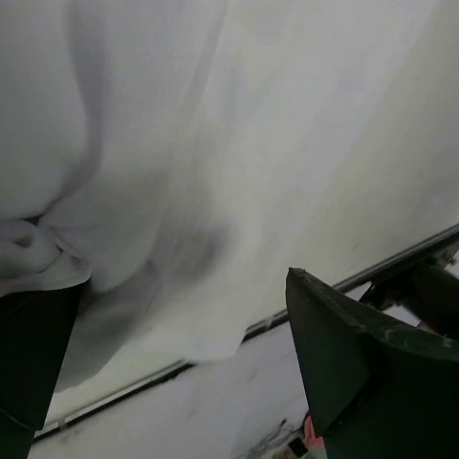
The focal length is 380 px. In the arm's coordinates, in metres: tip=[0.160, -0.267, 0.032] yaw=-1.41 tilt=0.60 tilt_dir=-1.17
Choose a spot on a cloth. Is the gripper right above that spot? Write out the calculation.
Cloth: at (160, 133)
Where the gripper would land: (154, 244)
Error right in the picture ≈ 0.008 m
Error up in the picture ≈ 0.049 m
Picture right, in the arm's axes = (cos(yaw), sin(yaw)) = (cos(-1.41), sin(-1.41)) = (0.160, -0.987)
Picture up, in the arm's axes = (-sin(yaw), cos(yaw)) = (0.987, 0.160)
Move = error right × picture right + error up × picture up = 0.008 × (0.160, -0.987) + 0.049 × (0.987, 0.160) = (0.050, 0.000) m
Target = tip + move = (0.160, -0.267) + (0.050, 0.000) = (0.210, -0.267) m
Length of the move = √(0.050² + 0.000²) = 0.050 m
Lined up (within 0.02 m)? 0.050 ≥ 0.02, so no
